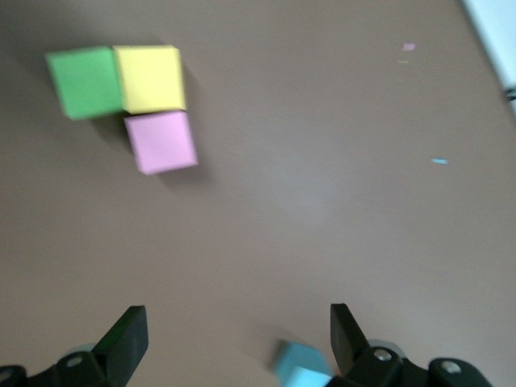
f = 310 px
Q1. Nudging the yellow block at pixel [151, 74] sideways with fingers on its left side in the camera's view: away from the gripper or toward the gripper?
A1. toward the gripper

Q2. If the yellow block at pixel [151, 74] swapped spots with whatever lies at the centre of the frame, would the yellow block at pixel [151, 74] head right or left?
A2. right

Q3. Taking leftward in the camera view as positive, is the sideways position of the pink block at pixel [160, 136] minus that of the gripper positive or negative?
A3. positive

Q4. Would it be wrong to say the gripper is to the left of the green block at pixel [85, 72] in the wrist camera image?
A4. yes

